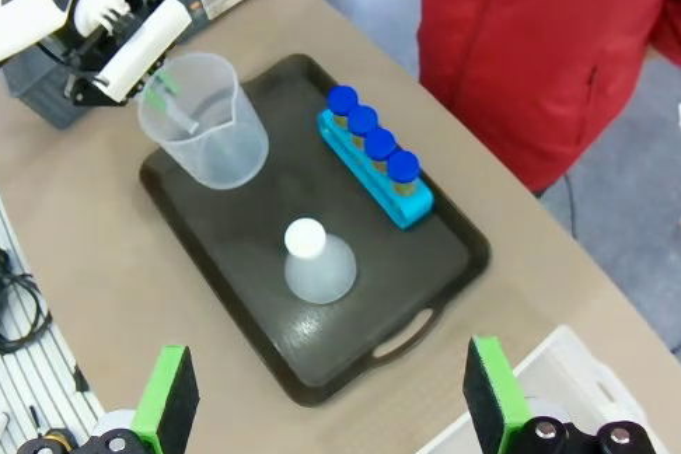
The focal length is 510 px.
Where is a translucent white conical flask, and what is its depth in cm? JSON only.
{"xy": [332, 275], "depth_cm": 54.2}
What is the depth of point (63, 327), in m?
0.618
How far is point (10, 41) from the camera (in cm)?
27.3
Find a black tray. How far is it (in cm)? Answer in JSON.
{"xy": [314, 346], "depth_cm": 57.4}
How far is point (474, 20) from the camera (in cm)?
57.8
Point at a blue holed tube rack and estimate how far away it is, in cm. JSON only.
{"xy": [388, 170], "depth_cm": 51.8}
